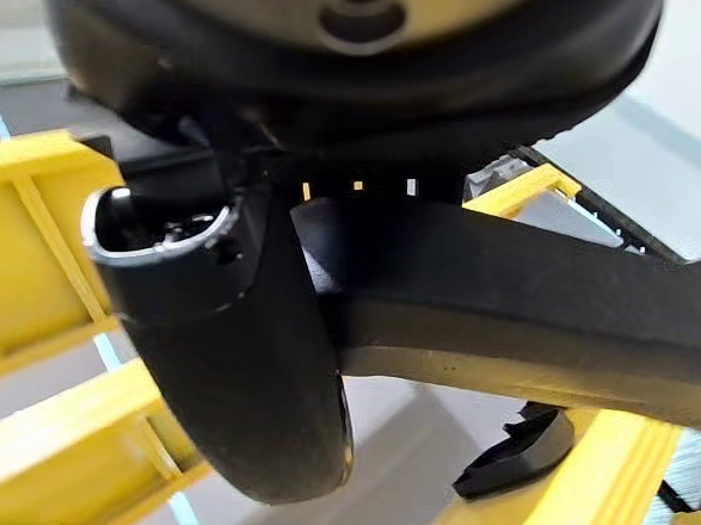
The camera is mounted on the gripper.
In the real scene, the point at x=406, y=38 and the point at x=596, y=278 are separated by 76 millimeters, point to point.
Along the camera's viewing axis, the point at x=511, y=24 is 44 millimeters out.
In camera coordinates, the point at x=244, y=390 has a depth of 64 millimeters.
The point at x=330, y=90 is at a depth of 49 millimeters.
